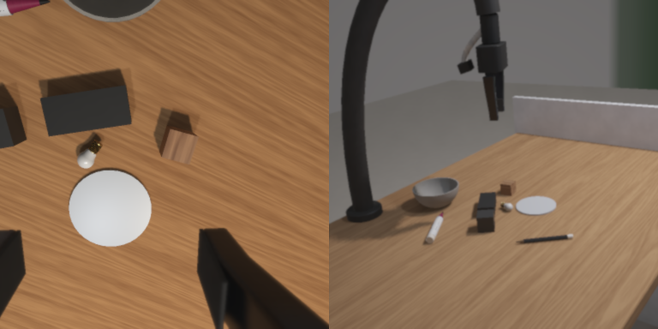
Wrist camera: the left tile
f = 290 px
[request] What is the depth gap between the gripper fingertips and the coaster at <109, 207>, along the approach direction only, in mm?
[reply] Around 225 millimeters to go.
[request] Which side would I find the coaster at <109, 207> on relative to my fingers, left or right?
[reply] Left!
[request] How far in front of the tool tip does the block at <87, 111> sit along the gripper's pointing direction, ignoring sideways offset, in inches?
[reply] 7.9 inches more.
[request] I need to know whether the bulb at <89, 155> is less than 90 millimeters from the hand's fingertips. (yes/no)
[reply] No.
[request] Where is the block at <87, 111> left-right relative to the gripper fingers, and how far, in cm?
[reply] Something like 4.0 centimeters left.
